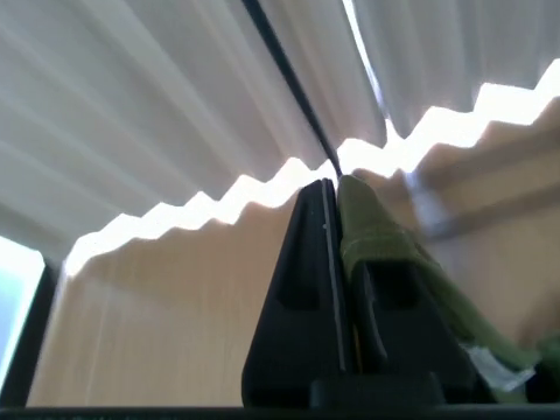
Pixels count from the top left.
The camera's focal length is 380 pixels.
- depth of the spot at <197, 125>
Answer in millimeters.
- approximately 1134 mm
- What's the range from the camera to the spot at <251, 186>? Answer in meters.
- approximately 1.350 m
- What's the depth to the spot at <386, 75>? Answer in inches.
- approximately 38.3 in
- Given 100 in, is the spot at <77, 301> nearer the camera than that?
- yes
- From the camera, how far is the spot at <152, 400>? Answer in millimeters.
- approximately 1143 mm
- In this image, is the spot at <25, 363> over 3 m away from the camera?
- no
